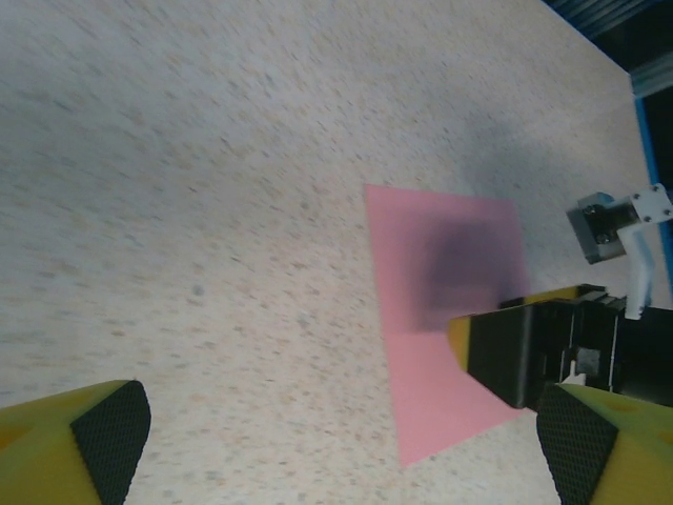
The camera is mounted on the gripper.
(1) Tell me whether the jaws would still fall short of the pink paper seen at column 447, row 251 once pushed 0.11 m along their axis.
Solution: Yep.
(2) gripper axis vs the pink paper: inside 0.049 m?
Solution: Nope.
